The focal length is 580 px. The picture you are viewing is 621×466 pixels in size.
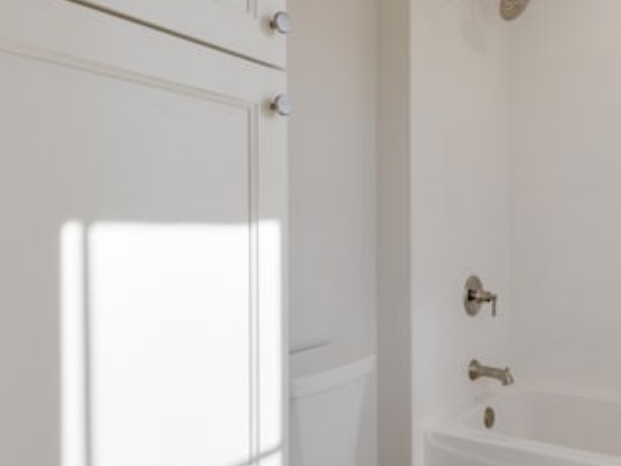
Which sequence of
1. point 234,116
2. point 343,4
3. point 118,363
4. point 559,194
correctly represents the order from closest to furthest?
point 118,363, point 234,116, point 343,4, point 559,194

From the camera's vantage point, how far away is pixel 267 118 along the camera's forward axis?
1054 millimetres

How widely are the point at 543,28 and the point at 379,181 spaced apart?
1182 millimetres

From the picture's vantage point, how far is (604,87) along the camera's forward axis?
2.31 m

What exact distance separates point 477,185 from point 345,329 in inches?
35.4

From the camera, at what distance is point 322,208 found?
1866 millimetres

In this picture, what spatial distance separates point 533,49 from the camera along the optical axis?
2.53m

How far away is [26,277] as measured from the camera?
0.75 m

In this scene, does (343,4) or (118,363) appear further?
(343,4)

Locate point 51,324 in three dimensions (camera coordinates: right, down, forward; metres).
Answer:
(-0.30, 0.11, 0.77)

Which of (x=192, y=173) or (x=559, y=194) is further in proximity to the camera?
(x=559, y=194)

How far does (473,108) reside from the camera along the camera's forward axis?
7.69 feet

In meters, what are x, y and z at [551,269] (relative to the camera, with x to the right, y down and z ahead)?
(1.08, 0.16, 2.44)

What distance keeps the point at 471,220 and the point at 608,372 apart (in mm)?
885

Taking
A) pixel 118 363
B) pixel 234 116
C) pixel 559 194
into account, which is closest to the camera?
pixel 118 363

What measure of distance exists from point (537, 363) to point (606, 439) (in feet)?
1.42

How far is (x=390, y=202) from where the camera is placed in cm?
202

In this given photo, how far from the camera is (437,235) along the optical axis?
6.94ft

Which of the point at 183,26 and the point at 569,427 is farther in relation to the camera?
the point at 569,427

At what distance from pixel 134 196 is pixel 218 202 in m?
0.14

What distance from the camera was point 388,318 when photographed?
201 cm

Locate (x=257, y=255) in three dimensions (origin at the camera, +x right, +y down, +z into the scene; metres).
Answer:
(-0.08, 0.04, 1.01)

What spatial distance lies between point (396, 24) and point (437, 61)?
0.22 m
